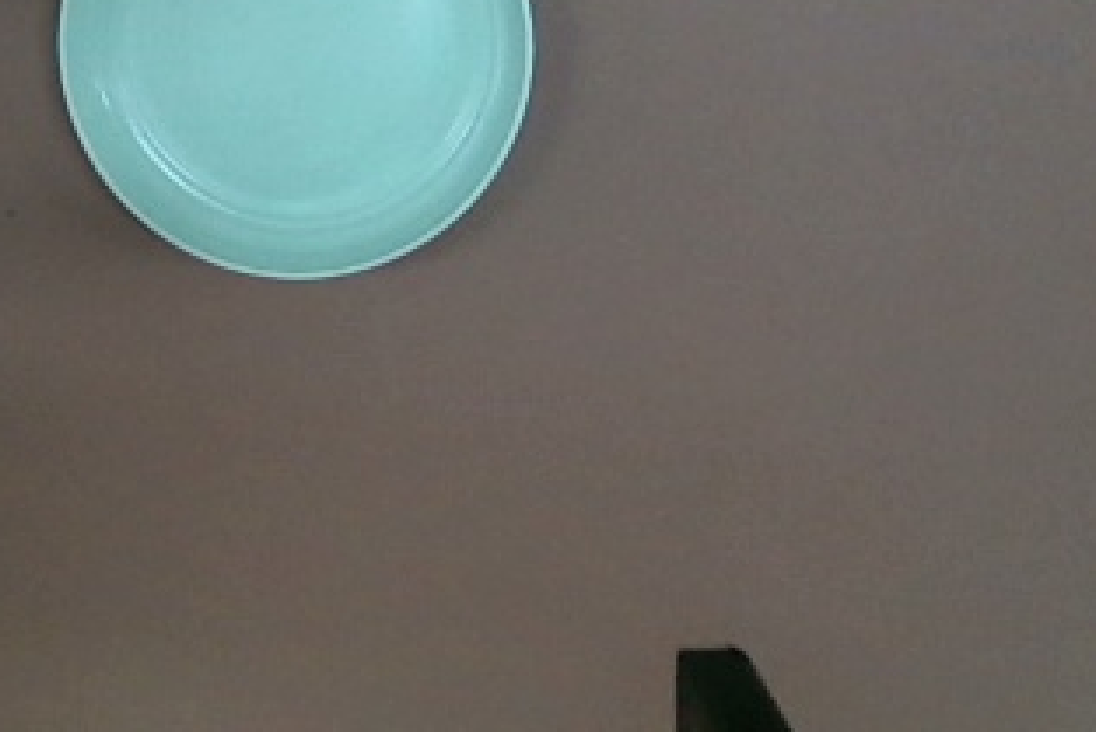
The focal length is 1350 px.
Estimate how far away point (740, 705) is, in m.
0.122
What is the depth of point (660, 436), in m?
0.630
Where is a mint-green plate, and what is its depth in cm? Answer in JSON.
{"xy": [295, 29], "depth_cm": 57.6}
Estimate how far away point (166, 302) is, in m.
0.613
